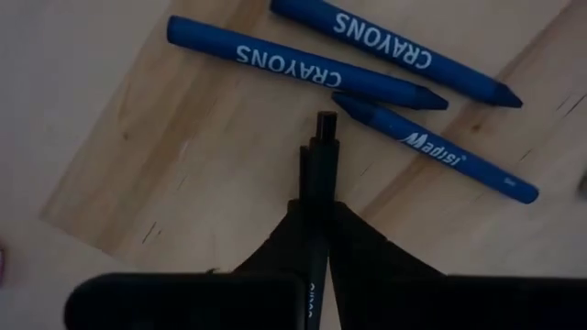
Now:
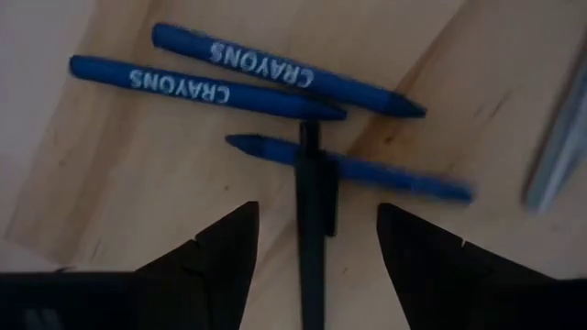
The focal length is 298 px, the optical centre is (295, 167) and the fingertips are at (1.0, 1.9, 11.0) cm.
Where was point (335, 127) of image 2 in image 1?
[430, 116]
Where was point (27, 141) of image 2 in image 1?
[86, 108]
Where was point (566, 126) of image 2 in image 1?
out of view
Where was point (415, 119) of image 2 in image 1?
[509, 109]
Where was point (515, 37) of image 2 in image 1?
out of view
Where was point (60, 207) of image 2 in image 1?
[115, 186]
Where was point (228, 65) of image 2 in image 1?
[350, 38]
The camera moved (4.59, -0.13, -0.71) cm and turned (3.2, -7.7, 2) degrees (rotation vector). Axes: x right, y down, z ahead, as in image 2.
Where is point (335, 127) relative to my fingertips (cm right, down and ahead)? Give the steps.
Same point in image 1: (430, 116)
Lens distortion: small
Corrected for the turn = (430, 116) rotated by (-3.2, 7.7, -2) degrees = (478, 124)
Parallax in x = 478 - 335 = 143 px
Pixels from centre = 478 - 295 = 183 px
Depth = (focal length · move right - pixels from centre · move ahead) / parallax = (298 · 4.59 - 183 · (-0.71)) / 143 = (1367.82 - (-129.93)) / 143 = 1497.75 / 143 = 10.5 cm
Right of the camera = (x - centre x) · depth / focal length = (335 - 295) · 10.5 / 298 = 1.4 cm
Down from the camera = (y - centre y) · depth / focal length = (127 - 167) · 10.5 / 298 = -1.4 cm
From the fingertips = (right, down, depth) - fingertips = (1.4, -1.4, 10.5) - (1.0, 1.9, 11.0) = (0.4, -3.3, -0.5) cm
Between the fingers? no
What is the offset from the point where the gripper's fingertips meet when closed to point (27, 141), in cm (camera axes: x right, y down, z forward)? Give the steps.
Same point in image 1: (86, 108)
Lens distortion: small
Corrected for the turn = (86, 108) rotated by (-3.2, 7.7, -2) degrees = (141, 135)
Parallax in x = 141 - 27 = 114 px
Pixels from centre = 141 - 295 = -154 px
Depth = (focal length · move right - pixels from centre · move ahead) / parallax = (298 · 4.59 - (-154) · (-0.71)) / 114 = (1367.82 - 109.34) / 114 = 1258.48 / 114 = 11.0 cm
Right of the camera = (x - centre x) · depth / focal length = (27 - 295) · 11.0 / 298 = -9.9 cm
Down from the camera = (y - centre y) · depth / focal length = (141 - 167) · 11.0 / 298 = -1.0 cm
From the fingertips = (right, down, depth) - fingertips = (-9.9, -1.0, 11.0) - (1.0, 1.9, 11.0) = (-10.9, -2.9, 0.0) cm
Between the fingers? no
